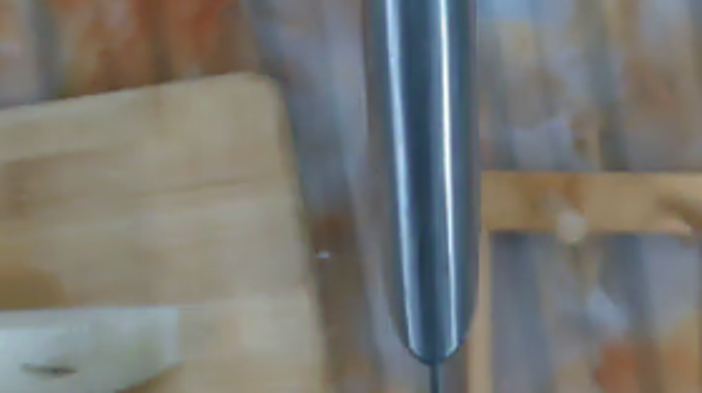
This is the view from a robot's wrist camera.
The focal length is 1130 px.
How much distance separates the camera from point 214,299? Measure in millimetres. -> That's 324 millimetres.
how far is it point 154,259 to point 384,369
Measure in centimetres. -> It comes to 7.4 centimetres.
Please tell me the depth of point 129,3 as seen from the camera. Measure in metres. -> I'd say 0.335 metres.
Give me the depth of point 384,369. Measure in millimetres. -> Somewhere near 336 millimetres.
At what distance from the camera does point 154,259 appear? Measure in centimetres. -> The depth is 32.5 centimetres.
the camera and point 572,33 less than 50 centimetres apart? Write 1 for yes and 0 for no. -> 1
